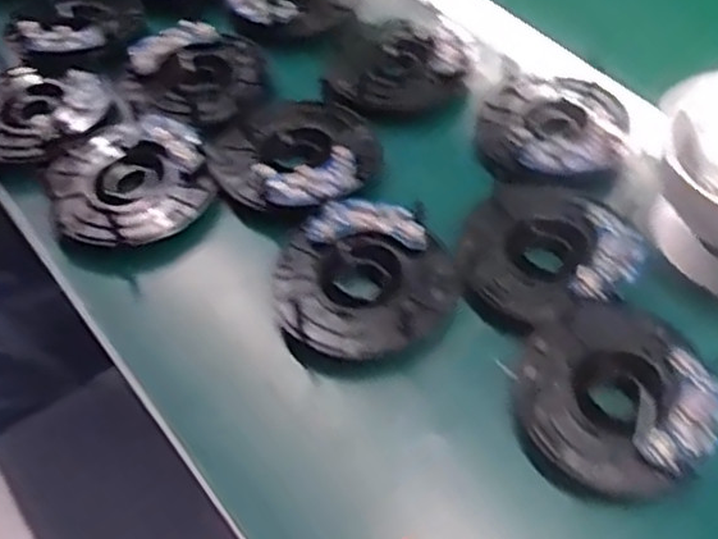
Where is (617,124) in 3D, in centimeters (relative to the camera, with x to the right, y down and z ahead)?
(17.1, -9.6, 52.9)

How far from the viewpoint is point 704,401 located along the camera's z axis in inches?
15.49

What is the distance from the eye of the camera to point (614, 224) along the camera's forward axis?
0.468m

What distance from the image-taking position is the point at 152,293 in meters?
0.500

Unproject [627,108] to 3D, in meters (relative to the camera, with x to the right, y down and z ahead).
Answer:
(0.184, -0.110, 0.548)

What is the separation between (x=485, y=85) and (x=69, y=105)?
0.280m

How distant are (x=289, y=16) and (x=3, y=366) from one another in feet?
1.437

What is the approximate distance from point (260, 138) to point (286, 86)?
1.78 inches

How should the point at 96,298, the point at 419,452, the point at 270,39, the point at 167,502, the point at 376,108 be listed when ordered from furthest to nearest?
1. the point at 167,502
2. the point at 270,39
3. the point at 376,108
4. the point at 96,298
5. the point at 419,452

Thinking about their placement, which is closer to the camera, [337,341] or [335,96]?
[337,341]

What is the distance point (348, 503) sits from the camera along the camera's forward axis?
0.416 metres

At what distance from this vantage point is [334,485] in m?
0.422

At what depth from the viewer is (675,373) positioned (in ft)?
1.320

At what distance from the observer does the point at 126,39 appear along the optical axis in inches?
23.79

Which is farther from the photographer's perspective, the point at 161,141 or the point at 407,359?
the point at 161,141

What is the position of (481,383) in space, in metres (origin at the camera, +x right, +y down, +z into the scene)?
(0.065, 0.060, 0.426)

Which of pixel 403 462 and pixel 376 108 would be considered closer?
pixel 403 462

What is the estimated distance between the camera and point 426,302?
452mm

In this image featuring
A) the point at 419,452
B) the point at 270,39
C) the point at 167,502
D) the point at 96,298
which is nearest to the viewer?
the point at 419,452

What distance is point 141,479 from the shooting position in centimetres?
80.5

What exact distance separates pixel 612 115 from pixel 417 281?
19.1 centimetres

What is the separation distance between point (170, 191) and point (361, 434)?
0.197m

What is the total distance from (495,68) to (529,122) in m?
0.063
